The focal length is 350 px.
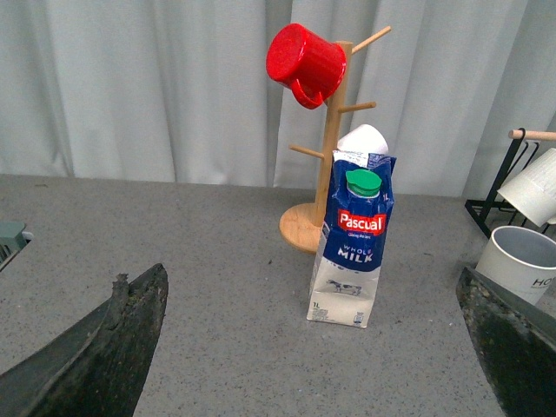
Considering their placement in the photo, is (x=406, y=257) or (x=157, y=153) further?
(x=157, y=153)

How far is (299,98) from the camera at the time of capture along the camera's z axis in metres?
0.39

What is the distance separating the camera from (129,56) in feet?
1.86

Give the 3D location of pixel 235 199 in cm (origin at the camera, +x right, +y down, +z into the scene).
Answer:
(-7.9, -2.9, 65.8)

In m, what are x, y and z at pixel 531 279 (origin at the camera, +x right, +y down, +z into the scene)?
(0.296, 0.076, 0.401)

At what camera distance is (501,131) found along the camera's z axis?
654mm

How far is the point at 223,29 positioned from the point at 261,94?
11.6 centimetres

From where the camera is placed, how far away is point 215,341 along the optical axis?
0.40 metres

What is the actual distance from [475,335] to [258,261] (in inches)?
17.12

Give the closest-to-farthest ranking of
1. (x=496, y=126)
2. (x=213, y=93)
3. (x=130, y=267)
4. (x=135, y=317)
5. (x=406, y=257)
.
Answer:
(x=135, y=317) < (x=130, y=267) < (x=406, y=257) < (x=213, y=93) < (x=496, y=126)

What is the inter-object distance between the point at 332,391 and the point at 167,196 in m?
0.45

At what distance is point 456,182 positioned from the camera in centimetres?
70.0

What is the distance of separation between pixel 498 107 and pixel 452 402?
528 mm

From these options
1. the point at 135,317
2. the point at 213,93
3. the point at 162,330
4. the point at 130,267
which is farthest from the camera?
the point at 213,93

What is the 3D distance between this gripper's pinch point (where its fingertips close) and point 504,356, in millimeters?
50

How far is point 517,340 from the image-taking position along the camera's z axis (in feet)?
0.25

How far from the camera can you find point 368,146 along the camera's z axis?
499 mm

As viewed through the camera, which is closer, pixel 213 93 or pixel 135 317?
pixel 135 317

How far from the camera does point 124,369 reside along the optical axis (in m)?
0.08

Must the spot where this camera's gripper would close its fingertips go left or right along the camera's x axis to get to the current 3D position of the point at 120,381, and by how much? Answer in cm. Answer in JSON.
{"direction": "left", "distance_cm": 4.5}

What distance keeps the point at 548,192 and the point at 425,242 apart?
0.19 metres

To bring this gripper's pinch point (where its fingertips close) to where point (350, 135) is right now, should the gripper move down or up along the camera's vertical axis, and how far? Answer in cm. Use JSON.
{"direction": "up", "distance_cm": 13.6}

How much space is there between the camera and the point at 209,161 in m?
0.68

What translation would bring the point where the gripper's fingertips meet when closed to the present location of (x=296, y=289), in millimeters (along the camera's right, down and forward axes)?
(16, 84, 371)

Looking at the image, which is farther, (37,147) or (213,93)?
(37,147)

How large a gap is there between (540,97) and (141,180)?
29.85 inches

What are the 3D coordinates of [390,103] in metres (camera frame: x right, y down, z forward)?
(0.195, -0.191, 0.598)
